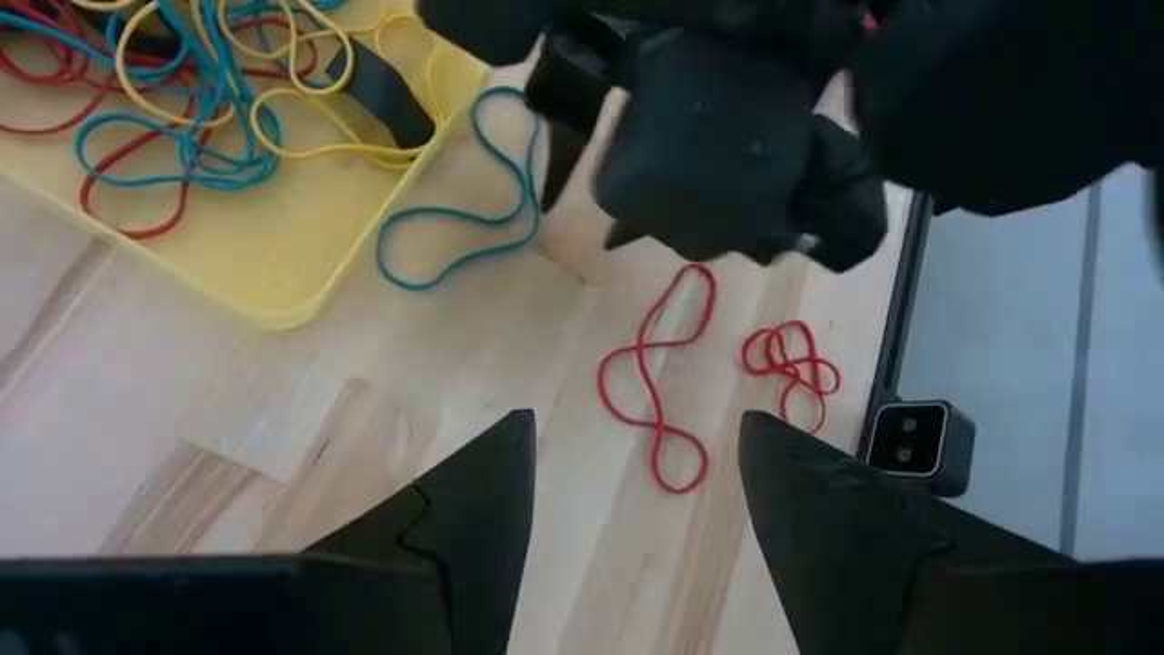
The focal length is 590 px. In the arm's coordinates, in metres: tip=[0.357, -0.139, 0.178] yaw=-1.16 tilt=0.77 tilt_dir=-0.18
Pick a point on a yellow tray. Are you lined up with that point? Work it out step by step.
Yellow tray: pixel (264, 246)
Going straight down, the gripper lands at: (428, 471)
Gap right in the image ≈ -0.073 m
Gap up in the image ≈ 0.088 m
Image right, in the arm's axes = (cos(yaw), sin(yaw)) = (cos(-1.16), sin(-1.16)) = (0.399, -0.917)
Image up, in the arm's axes = (-sin(yaw), cos(yaw)) = (0.917, 0.399)
Move = gap right × image right + gap up × image up = -0.073 × (0.399, -0.917) + 0.088 × (0.917, 0.399) = (0.052, 0.102) m
New position = tip + move = (0.357, -0.139) + (0.052, 0.102) = (0.409, -0.037) m
Length of the move = √(0.052² + 0.102²) = 0.114 m
Lined up (within 0.02 m)? 0.114 ≥ 0.02, so no
